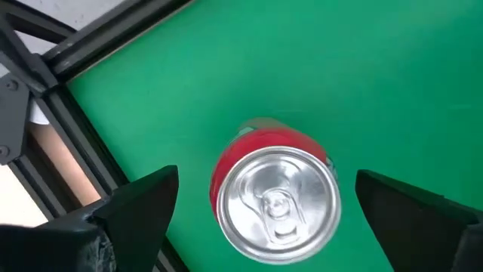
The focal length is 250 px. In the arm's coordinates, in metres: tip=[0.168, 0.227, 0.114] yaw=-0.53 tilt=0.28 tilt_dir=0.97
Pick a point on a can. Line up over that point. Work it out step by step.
Can: pixel (275, 197)
Spot straight below the gripper: (266, 180)
Offset right in the image: about 0.005 m
Offset up in the image: about -0.008 m
Image right, in the arm's axes = (cos(yaw), sin(yaw)) = (cos(-0.53), sin(-0.53)) = (0.863, -0.506)
Image up, in the arm's axes = (-sin(yaw), cos(yaw)) = (0.506, 0.863)
Move = offset right * image right + offset up * image up = 0.005 * (0.863, -0.506) + (-0.008) * (0.506, 0.863) = (0.000, -0.009) m
Target = tip + move = (0.168, 0.227) + (0.000, -0.009) = (0.168, 0.218) m
Length of the move = sqrt(0.000^2 + (-0.009)^2) = 0.009 m
Lined up to begin with (within 0.02 m)? 0.009 < 0.02, so yes
